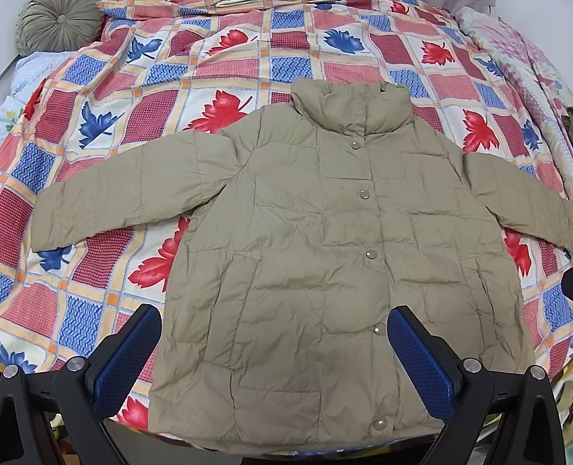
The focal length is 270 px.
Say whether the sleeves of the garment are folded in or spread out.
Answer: Spread out
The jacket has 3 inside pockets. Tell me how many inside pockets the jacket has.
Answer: 3 inside pockets
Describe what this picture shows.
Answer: A khaki jacket lies on a colourful patchwork bedspread with leaf patterns, with two black gripper fingers reaching in from the bottom of the view.
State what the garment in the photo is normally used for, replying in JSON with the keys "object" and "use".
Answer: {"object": "jacket", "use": "worn on the upper body to keep warm"}
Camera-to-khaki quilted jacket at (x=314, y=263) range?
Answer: I'd say 34.3 centimetres.
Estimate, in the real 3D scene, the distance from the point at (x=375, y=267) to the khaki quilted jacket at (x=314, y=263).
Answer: Around 8.5 centimetres, point to point.
